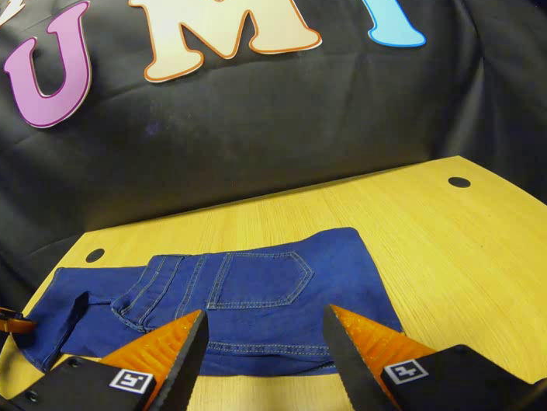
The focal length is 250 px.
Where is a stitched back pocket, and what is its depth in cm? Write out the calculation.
Location: (259, 282)
Opposite edges: (214, 281), (310, 279)
Apparent size = √((310 − 214)² + (281 − 279)²) = 96 px
Actual size ≈ 13.1 cm
Distance = focal length × actual size / apparent size = 250 × 13.1 / 96 = 34.1 cm
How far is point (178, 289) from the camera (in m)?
0.320
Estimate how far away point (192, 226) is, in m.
0.523
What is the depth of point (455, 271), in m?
0.249
